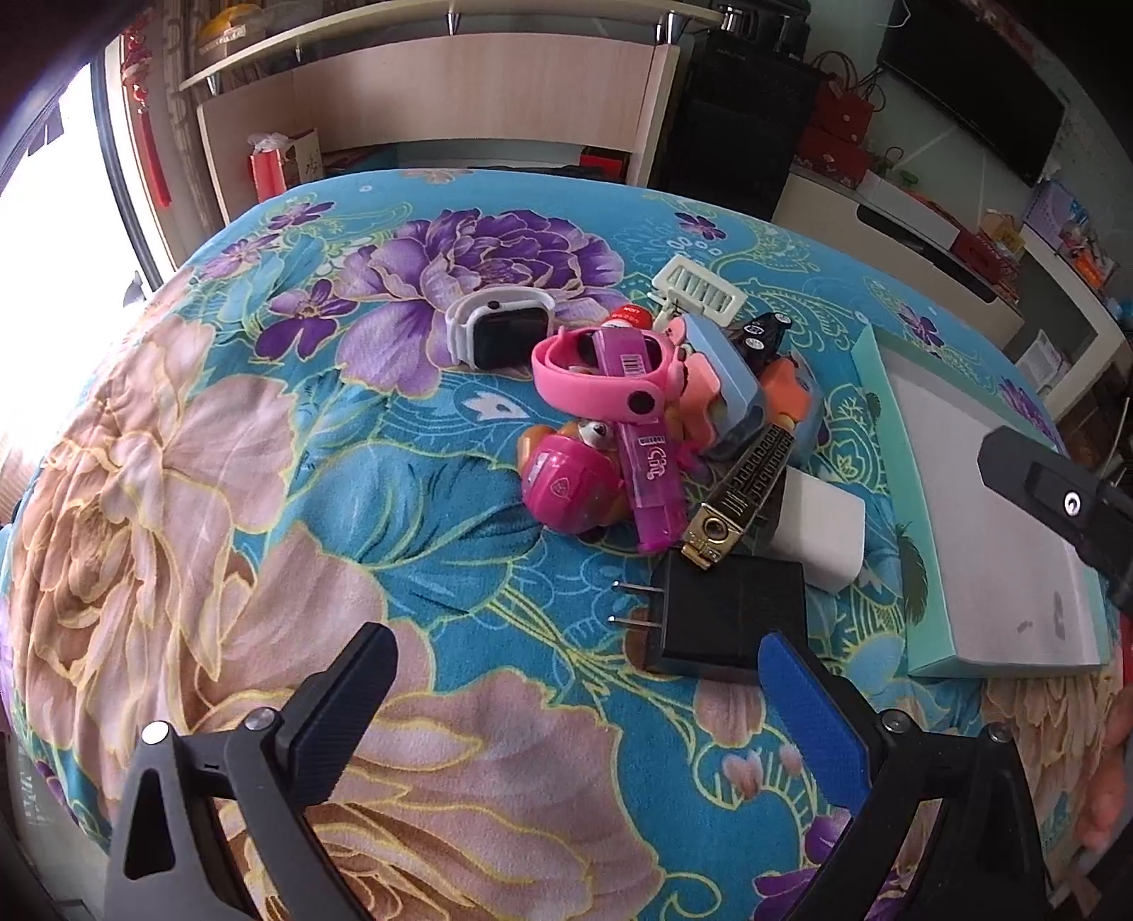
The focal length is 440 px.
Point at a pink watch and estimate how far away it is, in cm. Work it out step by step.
Pixel: (588, 394)
Edges: (531, 368), (684, 380)
Apparent size = √((684 - 531)² + (380 - 368)²) = 153 px
True size ≈ 5.3 cm
Depth = focal length · true size / apparent size = 440 · 5.3 / 153 = 15.2 cm
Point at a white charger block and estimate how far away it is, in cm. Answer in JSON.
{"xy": [820, 532], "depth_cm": 15.1}
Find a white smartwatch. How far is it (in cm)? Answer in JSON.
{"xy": [493, 327], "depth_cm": 18.5}
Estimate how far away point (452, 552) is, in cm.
15.2
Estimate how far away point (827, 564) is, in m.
0.149
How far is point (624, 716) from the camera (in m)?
0.132
